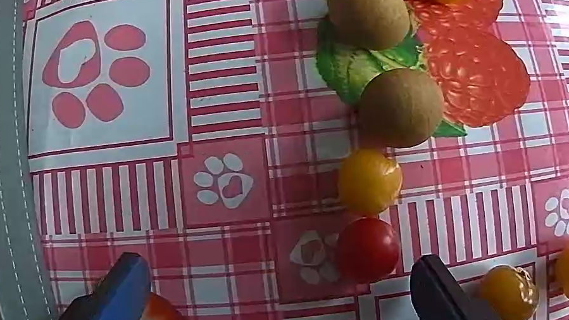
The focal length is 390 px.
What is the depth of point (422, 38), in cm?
13.5
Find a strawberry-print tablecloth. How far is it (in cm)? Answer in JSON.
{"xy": [248, 113], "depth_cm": 13.2}
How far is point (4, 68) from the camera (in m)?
0.123
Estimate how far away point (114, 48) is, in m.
0.138
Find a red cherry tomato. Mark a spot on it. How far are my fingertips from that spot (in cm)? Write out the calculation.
Where the fingertips would meet: at (277, 253), depth ~ 13.1 cm
Red cherry tomato: at (368, 248), depth ~ 10.9 cm
Forward = object depth - fingertip depth = 10.9 - 13.1 = -2.2 cm
Right of the fingertips ~ 2.7 cm
Down from the fingertips ~ -0.7 cm
Distance = sqrt(forward**2 + right**2 + down**2) = sqrt((-2.2)**2 + 2.7**2 + (-0.7)**2) = 3.6 cm
